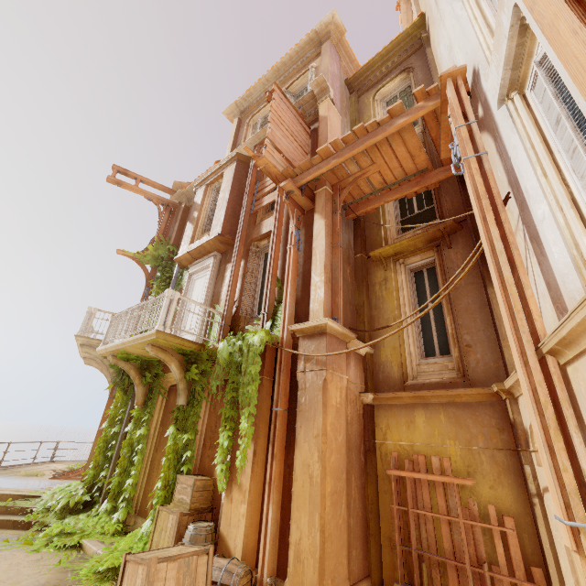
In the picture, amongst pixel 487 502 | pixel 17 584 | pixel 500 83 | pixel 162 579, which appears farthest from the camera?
pixel 17 584

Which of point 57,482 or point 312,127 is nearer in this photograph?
point 312,127

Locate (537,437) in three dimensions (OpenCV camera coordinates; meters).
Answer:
(2.32, 1.37, 2.79)

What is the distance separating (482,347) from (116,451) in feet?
33.3

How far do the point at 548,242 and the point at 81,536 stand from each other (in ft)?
34.6

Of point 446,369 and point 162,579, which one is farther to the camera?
point 446,369

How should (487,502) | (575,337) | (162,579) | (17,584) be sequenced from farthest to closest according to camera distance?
1. (17,584)
2. (487,502)
3. (162,579)
4. (575,337)

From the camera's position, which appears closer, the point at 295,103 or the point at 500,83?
the point at 500,83

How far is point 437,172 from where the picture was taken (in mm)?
7184

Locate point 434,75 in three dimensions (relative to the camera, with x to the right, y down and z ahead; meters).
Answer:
(4.30, -6.61, 8.91)

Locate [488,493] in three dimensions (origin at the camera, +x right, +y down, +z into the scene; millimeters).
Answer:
(3067, 3154, 4598)

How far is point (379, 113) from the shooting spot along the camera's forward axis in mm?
10766

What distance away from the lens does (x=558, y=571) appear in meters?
3.69

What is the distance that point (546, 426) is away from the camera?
8.93 feet

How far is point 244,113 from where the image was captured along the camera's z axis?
1401cm

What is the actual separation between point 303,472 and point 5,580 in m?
5.50

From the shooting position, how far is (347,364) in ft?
20.8

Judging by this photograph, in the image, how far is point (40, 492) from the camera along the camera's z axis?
877cm

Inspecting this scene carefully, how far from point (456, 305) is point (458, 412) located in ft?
7.13

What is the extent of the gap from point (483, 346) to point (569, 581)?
10.6 ft

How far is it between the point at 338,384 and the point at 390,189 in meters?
5.38

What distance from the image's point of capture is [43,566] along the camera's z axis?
5660mm

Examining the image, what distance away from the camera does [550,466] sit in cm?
258
